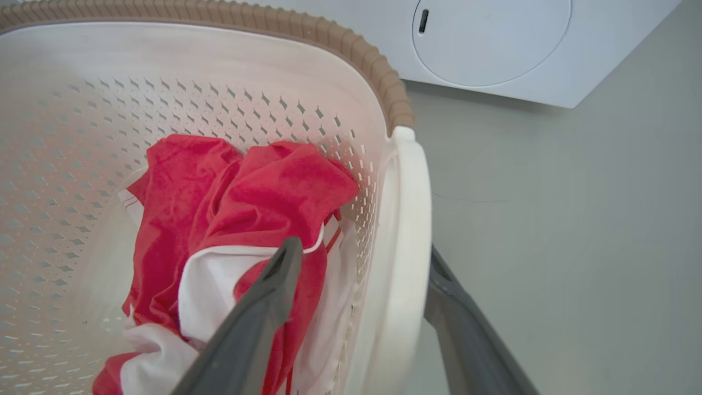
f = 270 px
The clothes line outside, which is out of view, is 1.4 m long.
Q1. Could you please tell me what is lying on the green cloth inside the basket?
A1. The cloth in the basket is actually red and white, not green.

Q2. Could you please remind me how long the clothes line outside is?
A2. The clothes line outside is 1.4 m long.

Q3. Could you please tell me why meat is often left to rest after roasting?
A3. Resting helps the meat keep its juices when it is carved.

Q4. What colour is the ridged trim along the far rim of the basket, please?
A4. Tan or light brown

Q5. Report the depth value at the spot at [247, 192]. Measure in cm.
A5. 14.4

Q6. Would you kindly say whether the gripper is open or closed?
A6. Open, around the basket's rim

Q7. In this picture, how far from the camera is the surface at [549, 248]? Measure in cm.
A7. 20.6

